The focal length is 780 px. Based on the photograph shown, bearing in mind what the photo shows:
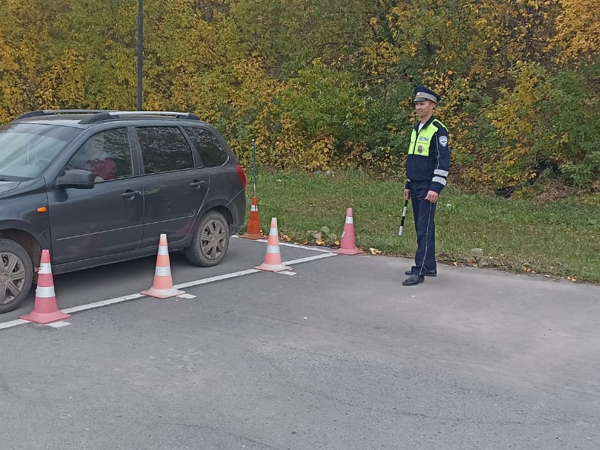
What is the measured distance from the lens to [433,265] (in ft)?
29.0

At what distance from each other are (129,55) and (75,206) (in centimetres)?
2310

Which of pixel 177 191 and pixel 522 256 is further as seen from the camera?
pixel 522 256

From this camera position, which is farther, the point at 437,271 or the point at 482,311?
the point at 437,271

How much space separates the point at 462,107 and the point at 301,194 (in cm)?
741

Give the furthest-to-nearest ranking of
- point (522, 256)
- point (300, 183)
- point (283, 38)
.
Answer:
point (283, 38)
point (300, 183)
point (522, 256)

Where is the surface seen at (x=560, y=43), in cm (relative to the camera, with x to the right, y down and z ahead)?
(560, -393, 1746)

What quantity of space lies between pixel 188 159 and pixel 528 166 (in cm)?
1229

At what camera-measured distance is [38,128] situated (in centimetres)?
775

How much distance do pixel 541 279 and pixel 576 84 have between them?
10067 mm

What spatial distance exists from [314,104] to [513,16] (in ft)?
19.6

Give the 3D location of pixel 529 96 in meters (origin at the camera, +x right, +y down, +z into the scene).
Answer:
(5.16, -2.91, 18.18)

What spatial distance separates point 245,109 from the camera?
2538 centimetres

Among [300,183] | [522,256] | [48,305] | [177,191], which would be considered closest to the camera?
[48,305]

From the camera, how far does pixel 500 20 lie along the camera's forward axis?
20524mm

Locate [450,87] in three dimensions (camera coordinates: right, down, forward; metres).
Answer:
(4.05, -3.72, 21.59)

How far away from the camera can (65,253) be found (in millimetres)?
7226

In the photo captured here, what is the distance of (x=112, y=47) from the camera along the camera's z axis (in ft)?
95.1

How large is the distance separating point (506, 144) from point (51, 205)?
46.7ft

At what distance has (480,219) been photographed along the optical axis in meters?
13.4

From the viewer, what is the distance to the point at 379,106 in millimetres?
23269

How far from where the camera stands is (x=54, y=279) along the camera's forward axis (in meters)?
8.01

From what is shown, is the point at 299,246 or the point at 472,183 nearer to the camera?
the point at 299,246
